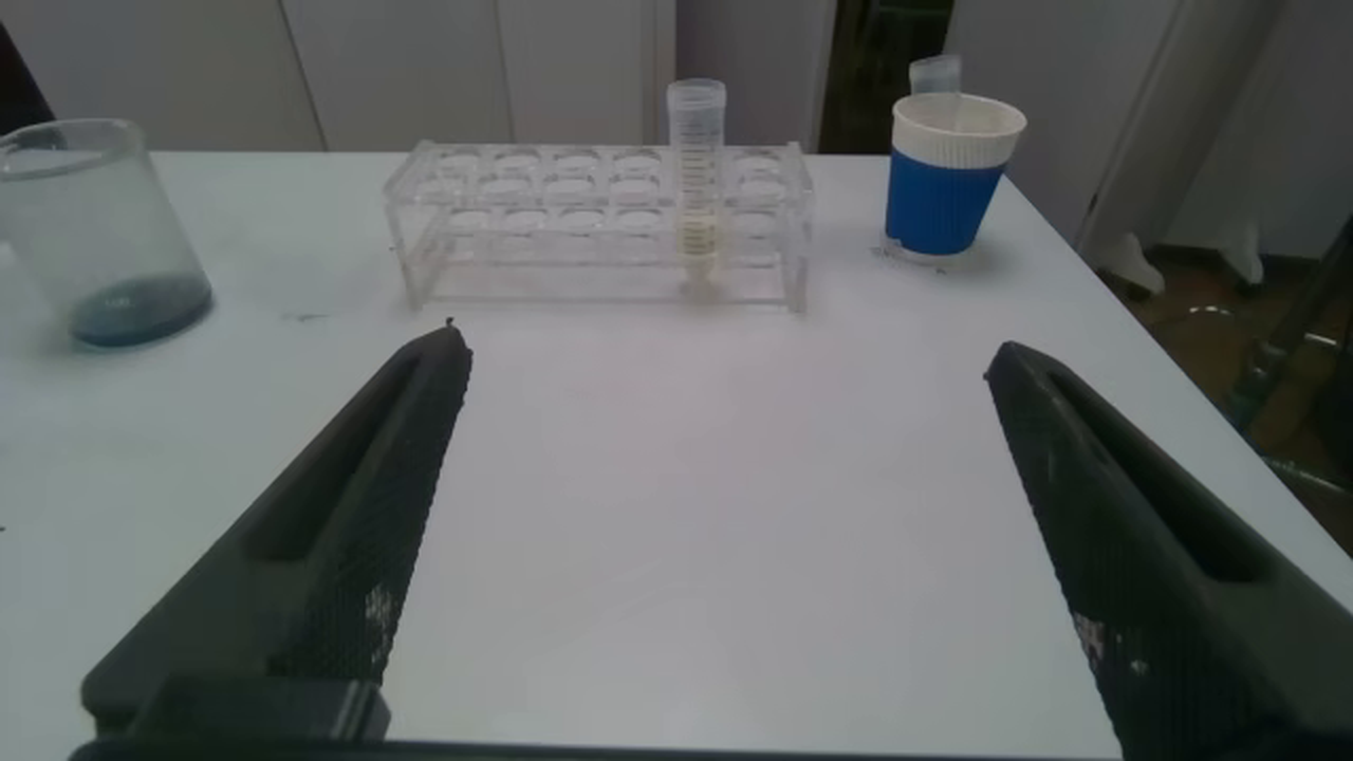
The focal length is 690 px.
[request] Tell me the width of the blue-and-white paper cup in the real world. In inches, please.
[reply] About 2.5 in.
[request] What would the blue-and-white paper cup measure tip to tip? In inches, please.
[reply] I'd put the blue-and-white paper cup at 4.1 in.
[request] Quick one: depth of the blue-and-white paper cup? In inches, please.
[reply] About 17.0 in from the camera.
